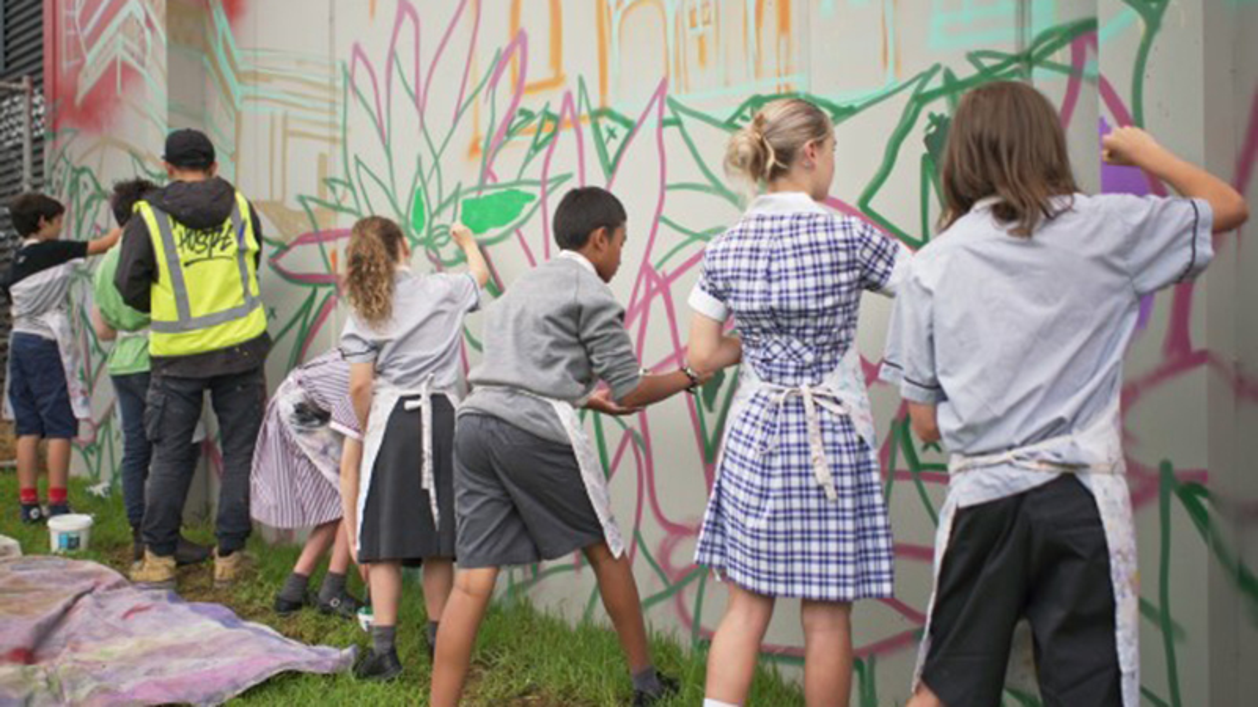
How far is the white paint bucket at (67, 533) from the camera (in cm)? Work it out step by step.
Edge pixels: (46, 523), (93, 523)
Real size: about 23.2 cm
Apparent size = 93 - 46 = 47 px
Focal length: about 1180 px
Distance from the camera = focal length * real size / apparent size = 1180 * 23.2 / 47 = 582.5 cm
